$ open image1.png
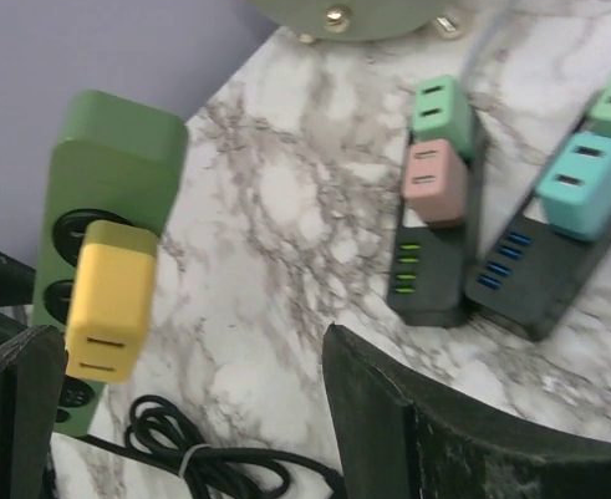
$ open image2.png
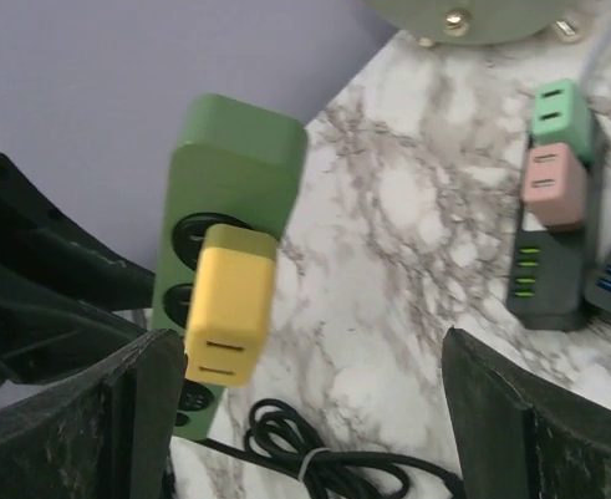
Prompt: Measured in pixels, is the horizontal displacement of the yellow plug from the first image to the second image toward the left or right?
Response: Right

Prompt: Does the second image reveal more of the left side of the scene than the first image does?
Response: Yes

